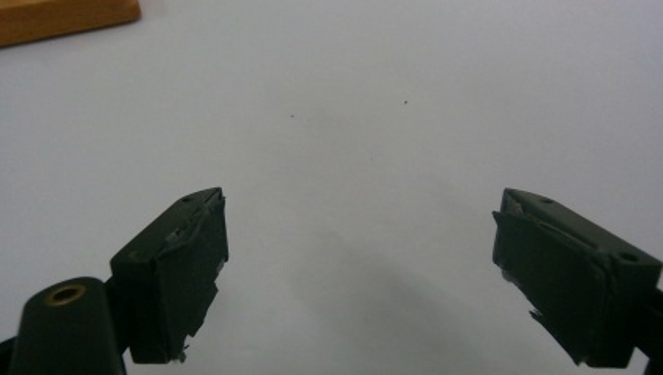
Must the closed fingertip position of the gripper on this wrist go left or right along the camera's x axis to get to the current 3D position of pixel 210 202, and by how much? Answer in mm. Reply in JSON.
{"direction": "left", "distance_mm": 39}

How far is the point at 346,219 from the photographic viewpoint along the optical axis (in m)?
0.149

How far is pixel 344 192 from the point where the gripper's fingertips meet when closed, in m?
0.043

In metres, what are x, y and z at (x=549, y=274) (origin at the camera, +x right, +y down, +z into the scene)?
(0.047, 0.019, 0.073)

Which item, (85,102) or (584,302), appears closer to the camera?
(584,302)

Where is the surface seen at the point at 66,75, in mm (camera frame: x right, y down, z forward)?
(-140, -59, 178)

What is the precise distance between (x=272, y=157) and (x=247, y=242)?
44 millimetres

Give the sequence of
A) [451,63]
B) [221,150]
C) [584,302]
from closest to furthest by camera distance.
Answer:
[584,302] < [221,150] < [451,63]

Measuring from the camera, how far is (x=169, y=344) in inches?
2.61

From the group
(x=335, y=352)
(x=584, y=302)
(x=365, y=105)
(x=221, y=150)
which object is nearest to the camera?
(x=584, y=302)

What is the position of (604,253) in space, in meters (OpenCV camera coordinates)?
(0.051, 0.012, 0.062)

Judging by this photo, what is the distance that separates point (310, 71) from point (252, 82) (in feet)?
0.109

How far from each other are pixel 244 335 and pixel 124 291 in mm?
69

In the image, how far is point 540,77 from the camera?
0.677 ft

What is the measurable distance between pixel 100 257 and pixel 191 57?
0.118m

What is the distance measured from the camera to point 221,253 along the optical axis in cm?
9.0

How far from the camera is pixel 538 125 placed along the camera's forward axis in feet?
0.609

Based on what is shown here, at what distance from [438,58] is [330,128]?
8.9 cm

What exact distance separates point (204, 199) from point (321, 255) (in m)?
0.065

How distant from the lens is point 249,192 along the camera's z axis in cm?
15.2

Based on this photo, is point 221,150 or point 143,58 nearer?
point 221,150

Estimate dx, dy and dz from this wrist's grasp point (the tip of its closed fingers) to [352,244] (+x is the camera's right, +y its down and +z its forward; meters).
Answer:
(0.000, 0.018, 0.031)

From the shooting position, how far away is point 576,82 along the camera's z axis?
0.207 meters

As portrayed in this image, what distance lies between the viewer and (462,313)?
133 mm

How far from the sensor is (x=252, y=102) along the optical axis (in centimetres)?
17.8

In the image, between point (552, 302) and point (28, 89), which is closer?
point (552, 302)

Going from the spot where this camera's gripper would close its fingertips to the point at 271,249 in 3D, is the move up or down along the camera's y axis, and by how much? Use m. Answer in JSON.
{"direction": "down", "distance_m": 0.019}
